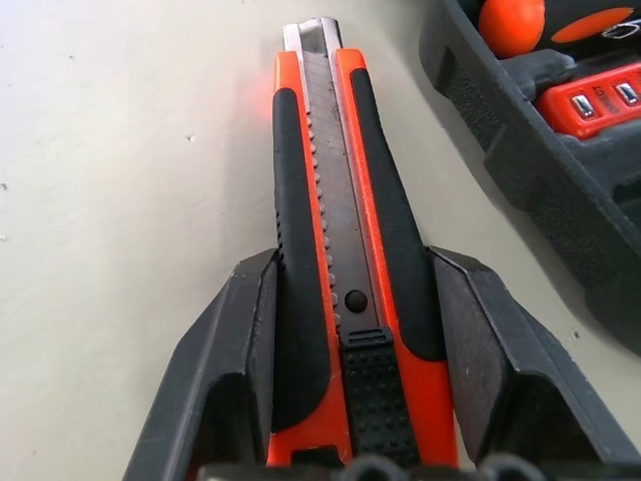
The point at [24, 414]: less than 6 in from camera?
Yep.
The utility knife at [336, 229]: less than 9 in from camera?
Yep.
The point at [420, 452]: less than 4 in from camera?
Yep.
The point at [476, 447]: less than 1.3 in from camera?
Nope.
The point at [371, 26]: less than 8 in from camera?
Yep.
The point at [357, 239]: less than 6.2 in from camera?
Yep.
